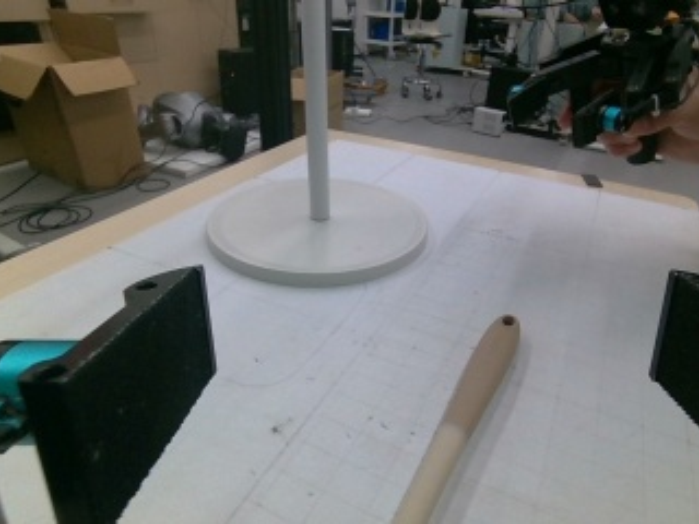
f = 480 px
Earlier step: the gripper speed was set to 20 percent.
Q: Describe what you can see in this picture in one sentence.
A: A white-topped table holds a round grey base with an upright pole and a beige and tan wooden-looking handle, with black gripper jaws in the foreground and a cluttered lab or workshop behind.
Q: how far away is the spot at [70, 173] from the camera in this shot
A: 2.11 m
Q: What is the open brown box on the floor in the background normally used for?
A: A cardboard box is normally used for packing, storing or shipping things.
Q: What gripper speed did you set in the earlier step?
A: 20 percent
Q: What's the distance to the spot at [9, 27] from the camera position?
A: 2.21 m
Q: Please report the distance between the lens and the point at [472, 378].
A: 0.28 m
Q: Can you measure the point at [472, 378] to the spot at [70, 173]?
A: 2.27 m
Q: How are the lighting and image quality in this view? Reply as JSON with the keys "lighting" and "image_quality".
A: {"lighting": "indoor, fairly even", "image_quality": "slightly soft and grainy"}
